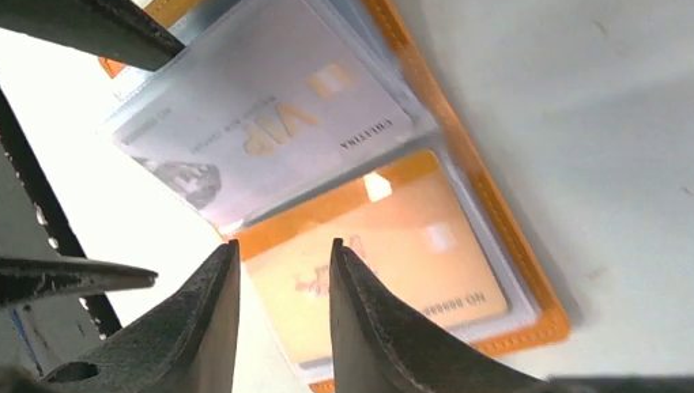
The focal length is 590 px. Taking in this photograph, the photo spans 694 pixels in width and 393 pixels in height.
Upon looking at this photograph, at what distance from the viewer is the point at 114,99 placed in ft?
0.732

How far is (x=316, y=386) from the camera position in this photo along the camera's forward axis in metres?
0.233

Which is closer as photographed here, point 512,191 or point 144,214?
point 512,191

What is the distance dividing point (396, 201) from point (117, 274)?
0.083 metres

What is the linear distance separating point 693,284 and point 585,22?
78mm

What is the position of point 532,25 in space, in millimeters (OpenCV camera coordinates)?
(49, -45, 159)

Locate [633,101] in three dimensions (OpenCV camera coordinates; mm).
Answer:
(73, -25, 158)

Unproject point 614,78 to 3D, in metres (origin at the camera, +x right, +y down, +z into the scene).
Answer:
(0.068, -0.031, 0.157)

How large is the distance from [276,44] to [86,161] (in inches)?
4.88

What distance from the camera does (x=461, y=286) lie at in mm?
181

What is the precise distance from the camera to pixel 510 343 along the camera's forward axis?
0.632 ft

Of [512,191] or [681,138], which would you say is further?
[512,191]

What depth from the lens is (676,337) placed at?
17.8 cm

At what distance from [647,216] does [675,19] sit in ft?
0.171

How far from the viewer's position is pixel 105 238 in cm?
25.6

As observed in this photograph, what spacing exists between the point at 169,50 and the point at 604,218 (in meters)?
0.132

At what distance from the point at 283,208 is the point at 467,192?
6.2cm

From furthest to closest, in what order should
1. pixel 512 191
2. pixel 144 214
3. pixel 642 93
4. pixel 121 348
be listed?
pixel 144 214 > pixel 512 191 > pixel 642 93 > pixel 121 348

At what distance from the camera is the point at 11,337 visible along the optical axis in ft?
1.017

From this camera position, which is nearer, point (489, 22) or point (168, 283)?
point (489, 22)

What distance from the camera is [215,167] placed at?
19.8 centimetres

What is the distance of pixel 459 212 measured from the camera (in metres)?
0.175

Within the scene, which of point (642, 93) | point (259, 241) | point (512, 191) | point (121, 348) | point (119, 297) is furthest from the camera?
point (119, 297)
